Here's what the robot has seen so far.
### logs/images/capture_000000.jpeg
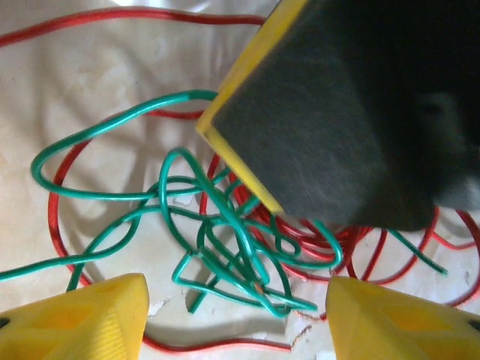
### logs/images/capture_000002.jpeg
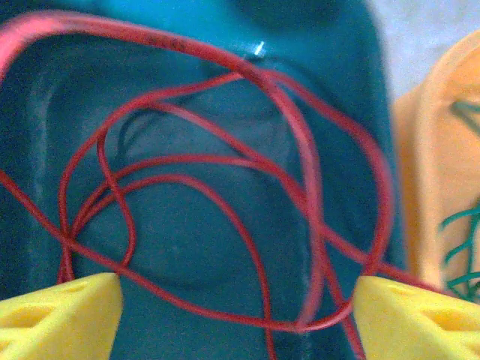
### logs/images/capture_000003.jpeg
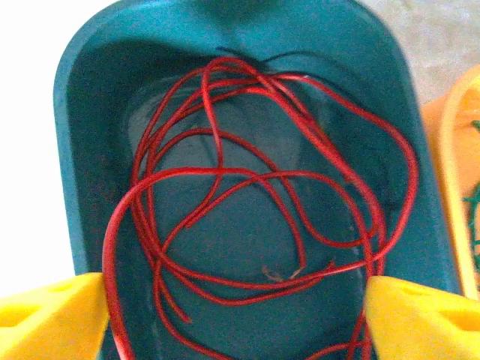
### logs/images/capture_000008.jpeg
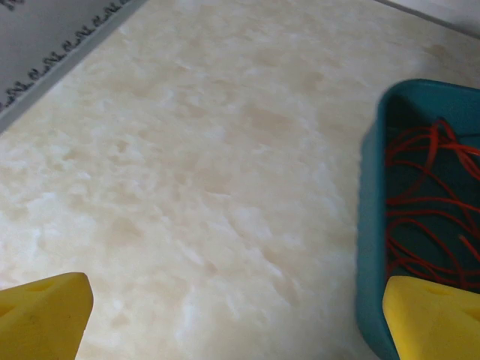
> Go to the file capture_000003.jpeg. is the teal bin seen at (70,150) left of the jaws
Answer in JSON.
{"estimate": true}
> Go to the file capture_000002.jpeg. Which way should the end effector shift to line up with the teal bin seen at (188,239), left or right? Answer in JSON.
{"estimate": "left"}
